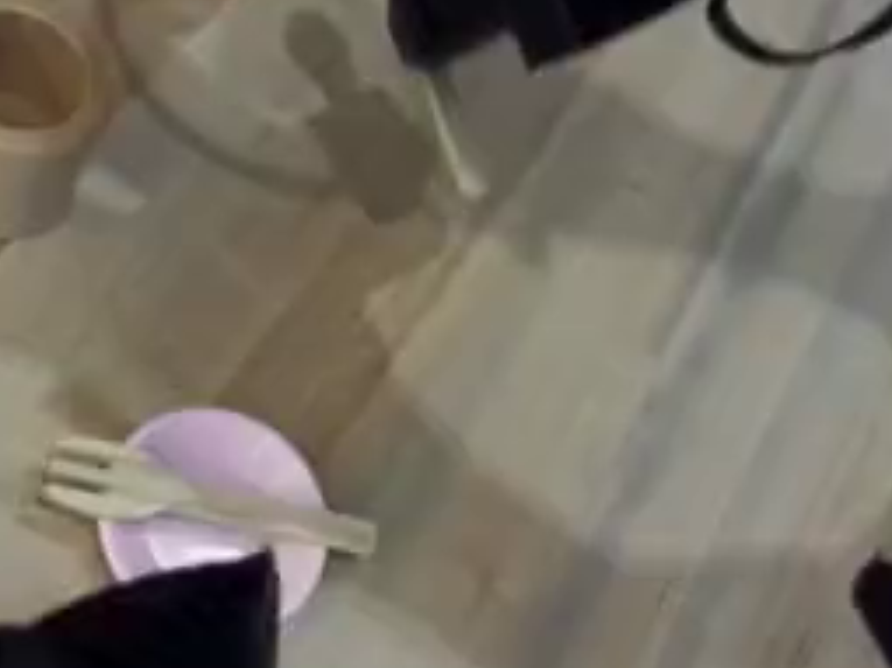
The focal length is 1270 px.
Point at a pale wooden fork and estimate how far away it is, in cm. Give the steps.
Location: (110, 484)
Endpoints: (46, 471), (374, 526)
Span in pixels = √((374 - 46)² + (526 - 471)²) = 333 px
Real span ≈ 11.2 cm
Distance = focal length · real span / span in pixels = 1270 · 11.2 / 333 = 42.7 cm
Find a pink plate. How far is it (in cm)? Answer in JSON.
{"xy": [229, 452], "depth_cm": 43.6}
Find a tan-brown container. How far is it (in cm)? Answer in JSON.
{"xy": [8, 187], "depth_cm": 40.9}
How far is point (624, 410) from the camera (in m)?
0.511
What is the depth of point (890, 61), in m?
0.635
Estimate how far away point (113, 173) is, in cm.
46.3
